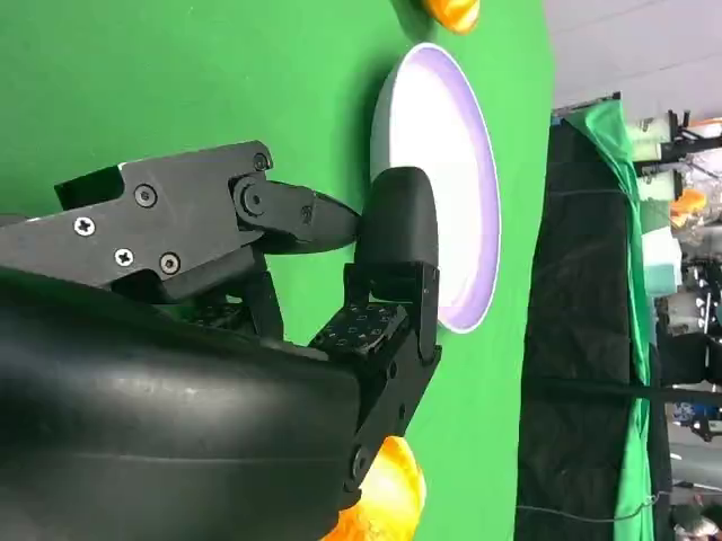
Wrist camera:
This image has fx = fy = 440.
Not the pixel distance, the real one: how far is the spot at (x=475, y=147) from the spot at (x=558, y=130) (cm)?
Approximately 55.0 centimetres.
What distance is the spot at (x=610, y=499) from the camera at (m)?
It's roughly 0.475 metres from the lens.
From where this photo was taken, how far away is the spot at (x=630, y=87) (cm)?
Depth: 95.1 centimetres.
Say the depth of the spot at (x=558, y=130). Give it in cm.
That's 78.4 centimetres.
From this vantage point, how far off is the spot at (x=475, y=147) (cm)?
It's roughly 33.0 centimetres from the lens.
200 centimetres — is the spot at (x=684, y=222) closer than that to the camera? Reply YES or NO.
YES.
